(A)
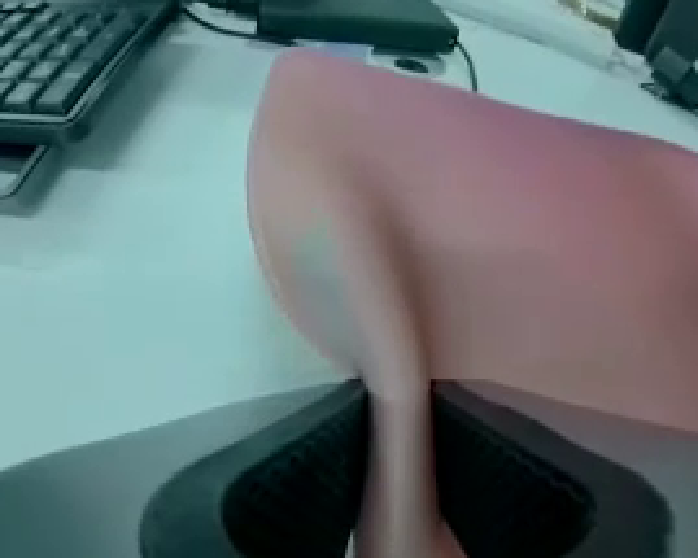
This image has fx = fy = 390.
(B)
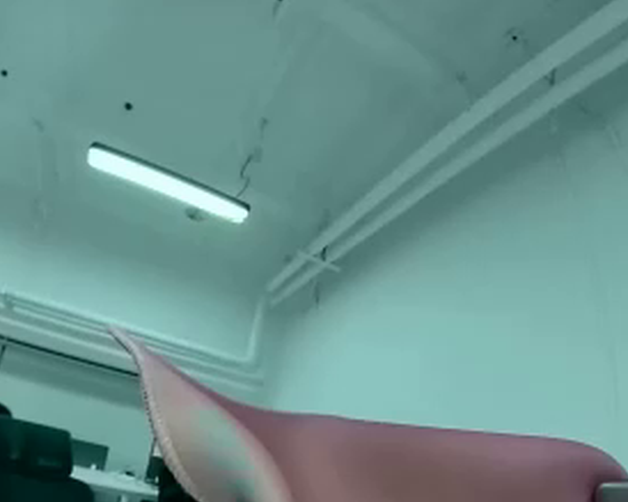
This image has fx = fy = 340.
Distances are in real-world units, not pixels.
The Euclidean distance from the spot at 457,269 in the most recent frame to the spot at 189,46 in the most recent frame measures 215.0 centimetres.
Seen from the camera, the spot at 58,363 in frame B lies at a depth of 273.9 centimetres.
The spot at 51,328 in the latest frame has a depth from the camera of 276.1 centimetres.
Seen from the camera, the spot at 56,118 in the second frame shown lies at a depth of 242.7 centimetres.
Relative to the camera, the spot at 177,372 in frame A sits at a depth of 14.0 centimetres.
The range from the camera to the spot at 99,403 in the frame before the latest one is 13.0 centimetres.
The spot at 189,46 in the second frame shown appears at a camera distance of 211.5 centimetres.
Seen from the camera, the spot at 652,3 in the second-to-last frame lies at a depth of 31.0 centimetres.
